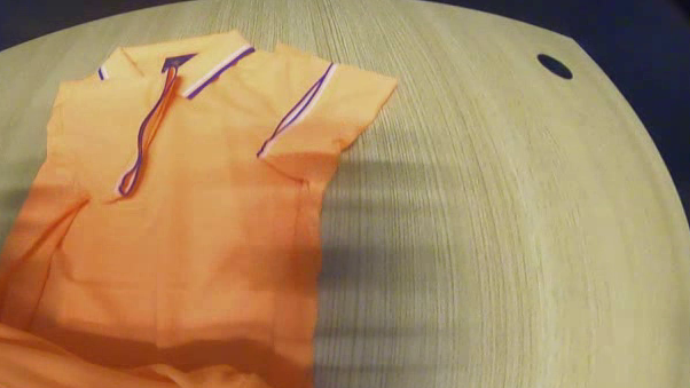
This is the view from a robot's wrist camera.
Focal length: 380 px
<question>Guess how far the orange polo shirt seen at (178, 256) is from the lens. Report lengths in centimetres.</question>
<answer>Roughly 22.9 cm.</answer>
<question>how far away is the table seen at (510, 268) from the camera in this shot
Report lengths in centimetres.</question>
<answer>The depth is 25.3 cm.</answer>
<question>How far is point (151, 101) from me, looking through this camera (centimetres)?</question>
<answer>30.9 cm or so.</answer>
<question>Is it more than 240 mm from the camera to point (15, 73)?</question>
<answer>yes</answer>
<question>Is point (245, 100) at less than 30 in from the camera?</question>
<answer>yes</answer>
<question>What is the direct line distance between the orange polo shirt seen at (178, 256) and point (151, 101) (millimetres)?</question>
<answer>Looks like 185 mm.</answer>
